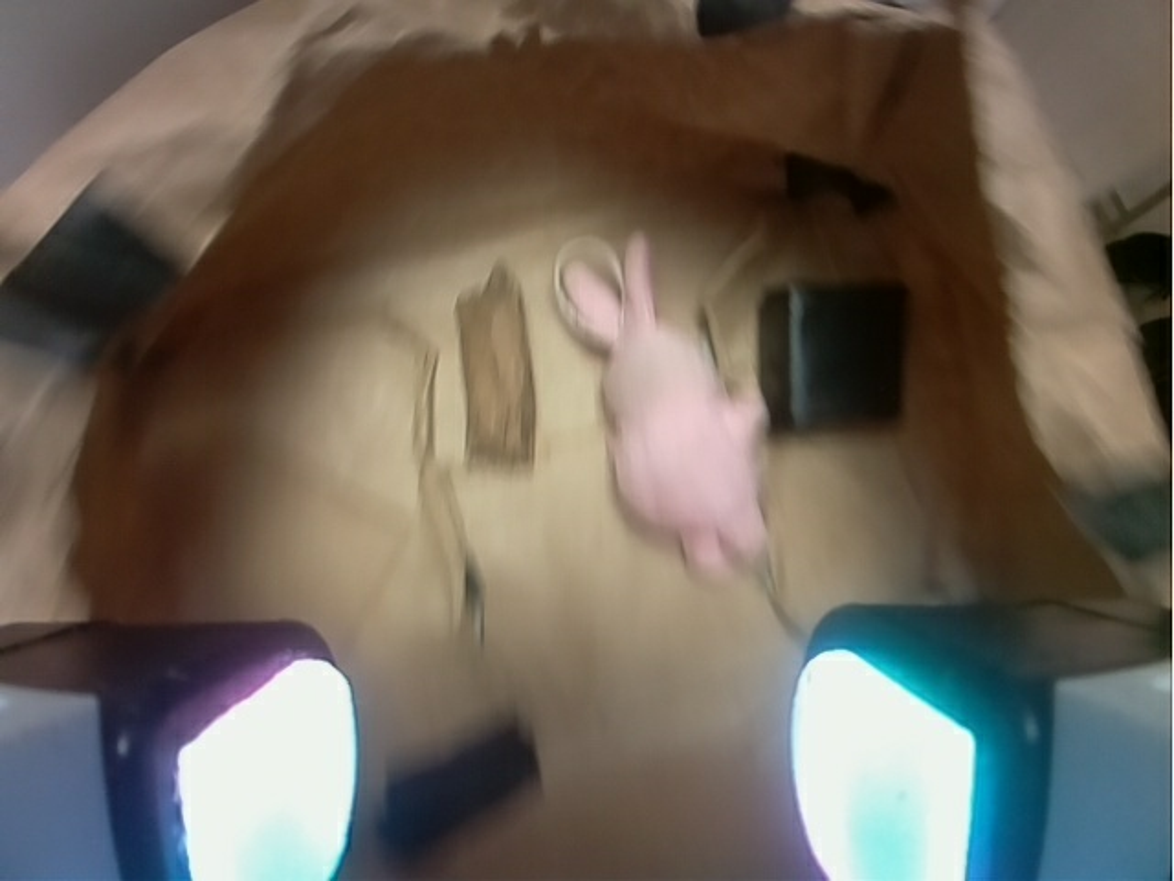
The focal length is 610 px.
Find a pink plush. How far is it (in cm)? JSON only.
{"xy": [683, 432], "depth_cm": 17.4}
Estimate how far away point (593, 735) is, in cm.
18.7
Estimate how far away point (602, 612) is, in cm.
19.2
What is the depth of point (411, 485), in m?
0.193
